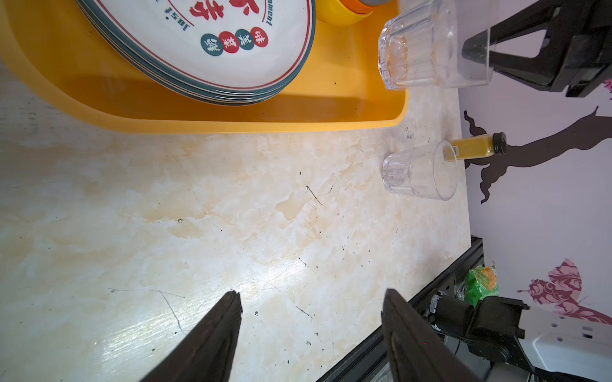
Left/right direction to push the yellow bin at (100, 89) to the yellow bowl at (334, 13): right.
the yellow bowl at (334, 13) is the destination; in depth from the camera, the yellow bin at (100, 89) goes farther
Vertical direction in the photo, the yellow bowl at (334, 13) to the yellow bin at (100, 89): down.
